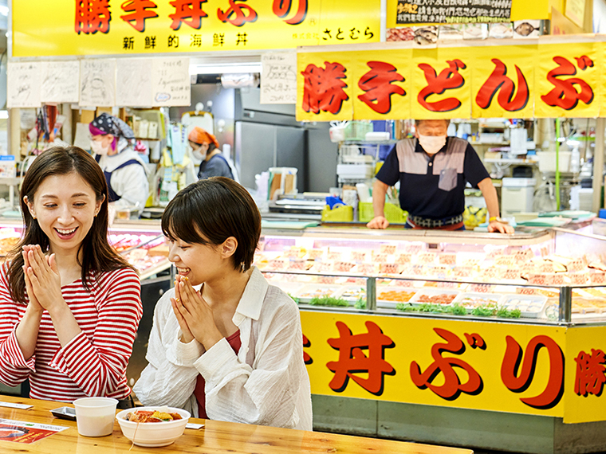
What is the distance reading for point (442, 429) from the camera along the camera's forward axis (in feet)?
13.4

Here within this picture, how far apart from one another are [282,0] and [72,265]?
3.75m

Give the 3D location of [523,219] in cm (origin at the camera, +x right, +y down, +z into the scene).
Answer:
(220, -8, 733)

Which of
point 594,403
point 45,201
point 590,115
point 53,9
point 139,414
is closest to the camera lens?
point 139,414

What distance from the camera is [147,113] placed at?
28.1ft

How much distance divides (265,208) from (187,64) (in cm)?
379

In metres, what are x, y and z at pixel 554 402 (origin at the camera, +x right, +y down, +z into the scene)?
(1.32, 0.92, 3.87)

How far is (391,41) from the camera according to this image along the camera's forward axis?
5.36 meters

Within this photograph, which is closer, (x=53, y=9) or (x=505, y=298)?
(x=505, y=298)

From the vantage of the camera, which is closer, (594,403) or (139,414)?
(139,414)

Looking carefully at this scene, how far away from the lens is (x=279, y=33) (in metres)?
5.71

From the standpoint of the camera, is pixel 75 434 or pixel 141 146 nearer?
pixel 75 434

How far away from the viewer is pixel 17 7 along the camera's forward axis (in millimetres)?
6516

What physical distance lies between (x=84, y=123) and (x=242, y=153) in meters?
3.12

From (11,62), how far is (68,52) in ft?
1.85

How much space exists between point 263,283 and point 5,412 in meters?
0.82

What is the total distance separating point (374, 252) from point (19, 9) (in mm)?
4036

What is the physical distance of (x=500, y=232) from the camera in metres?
4.79

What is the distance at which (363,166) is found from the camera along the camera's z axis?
8.34 m

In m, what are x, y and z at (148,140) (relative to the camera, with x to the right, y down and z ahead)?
(-1.83, -1.03, 8.64)

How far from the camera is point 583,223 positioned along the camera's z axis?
5.77 metres

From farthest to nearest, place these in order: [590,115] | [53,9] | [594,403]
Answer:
[53,9] → [590,115] → [594,403]

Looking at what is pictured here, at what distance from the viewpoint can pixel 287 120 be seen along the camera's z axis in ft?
37.7
